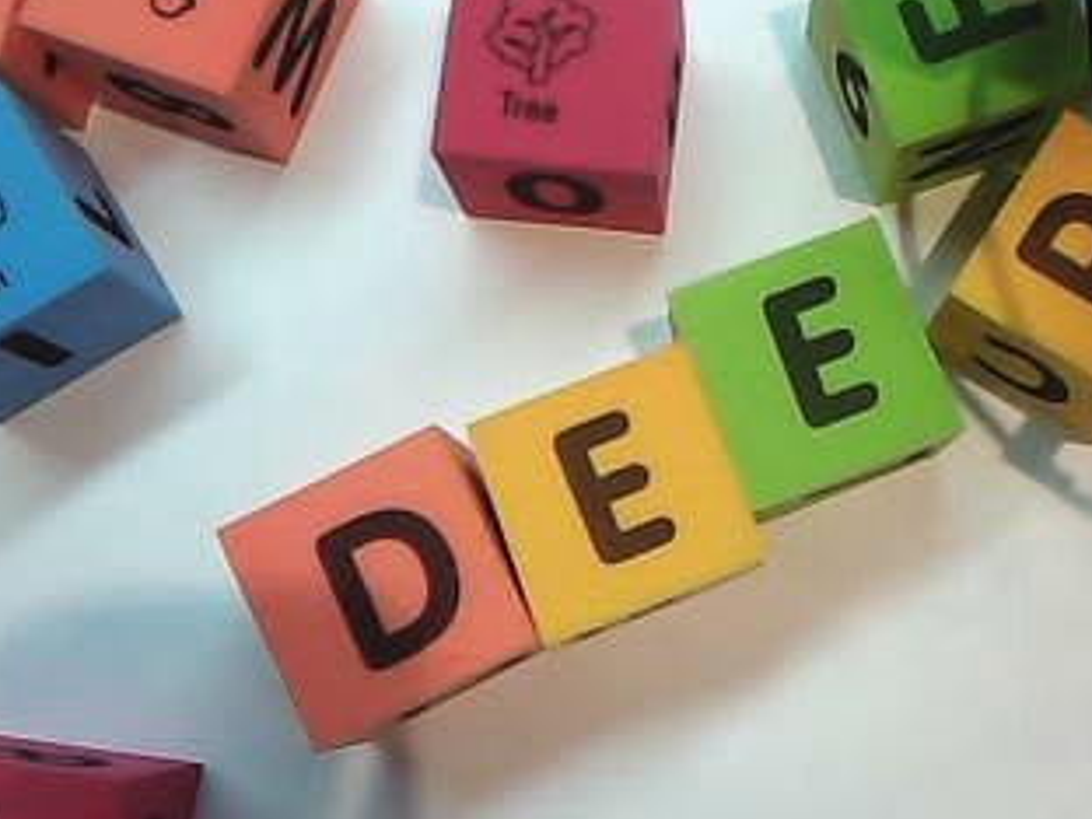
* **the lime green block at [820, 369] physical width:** 48 mm.
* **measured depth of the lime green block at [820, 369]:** 339 mm.
